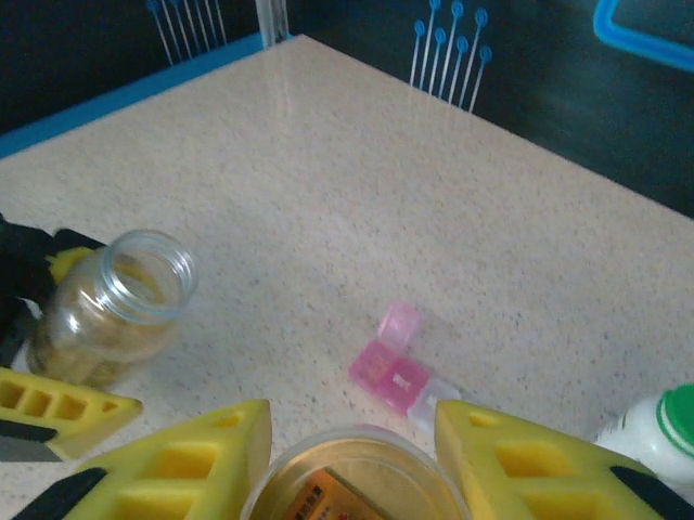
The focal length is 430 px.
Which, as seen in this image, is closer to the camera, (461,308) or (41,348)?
(41,348)

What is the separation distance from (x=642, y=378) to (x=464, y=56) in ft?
1.469

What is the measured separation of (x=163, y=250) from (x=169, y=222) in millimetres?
336

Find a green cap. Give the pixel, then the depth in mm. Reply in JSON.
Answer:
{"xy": [664, 432], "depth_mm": 242}

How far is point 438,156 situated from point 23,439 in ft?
1.647

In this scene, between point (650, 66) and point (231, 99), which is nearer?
point (650, 66)

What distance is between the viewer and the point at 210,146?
22.19 inches

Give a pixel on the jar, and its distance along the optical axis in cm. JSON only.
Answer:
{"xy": [110, 314], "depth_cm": 16.2}

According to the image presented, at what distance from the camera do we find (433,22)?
0.581 metres

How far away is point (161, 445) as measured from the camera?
70 millimetres

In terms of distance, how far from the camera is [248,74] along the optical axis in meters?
0.686

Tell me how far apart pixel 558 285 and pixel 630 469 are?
1.313ft

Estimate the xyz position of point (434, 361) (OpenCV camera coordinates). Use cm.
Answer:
(7.5, 8.5, 37.2)

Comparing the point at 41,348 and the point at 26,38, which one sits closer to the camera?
the point at 41,348

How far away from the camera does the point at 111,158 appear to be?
0.548 metres

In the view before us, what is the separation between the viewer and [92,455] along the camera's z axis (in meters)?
0.323

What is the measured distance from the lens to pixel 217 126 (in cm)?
59.4

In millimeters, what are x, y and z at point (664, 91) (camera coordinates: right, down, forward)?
(328, -180, 437)

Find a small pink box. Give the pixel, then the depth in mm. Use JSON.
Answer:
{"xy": [390, 374], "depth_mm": 341}

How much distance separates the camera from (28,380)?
17.7 cm
